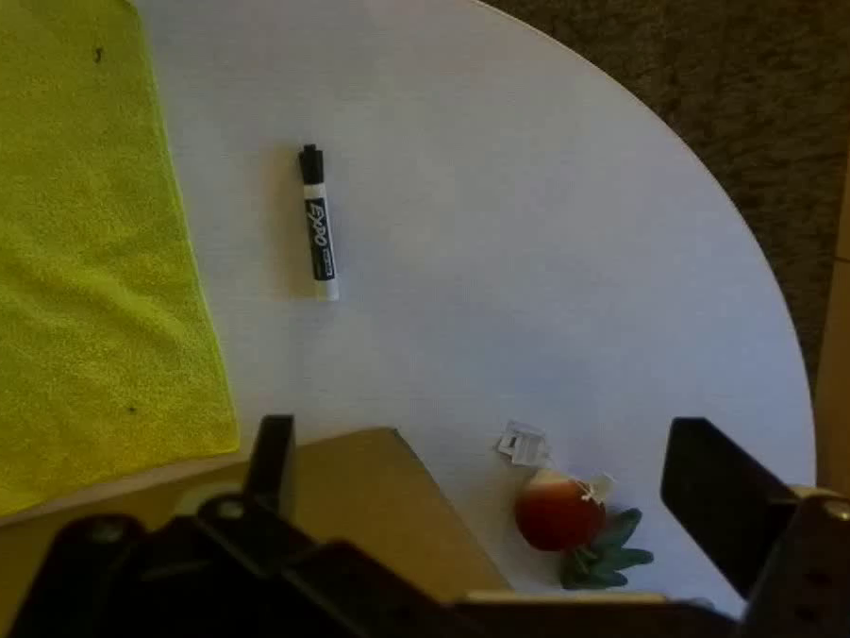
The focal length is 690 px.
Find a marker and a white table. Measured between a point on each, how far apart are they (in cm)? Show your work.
Marker: at (319, 231), depth ≈ 54.5 cm
White table: at (528, 244), depth ≈ 60.1 cm
Offset across the image ≈ 17.9 cm
Depth offset = 60.1 - 54.5 = 5.6 cm
Distance = √(offset across the image² + depth offset²) = √(17.9² + 5.6²) = 18.8 cm
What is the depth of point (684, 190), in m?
0.605
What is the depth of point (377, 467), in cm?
56.2
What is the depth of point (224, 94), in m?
0.500
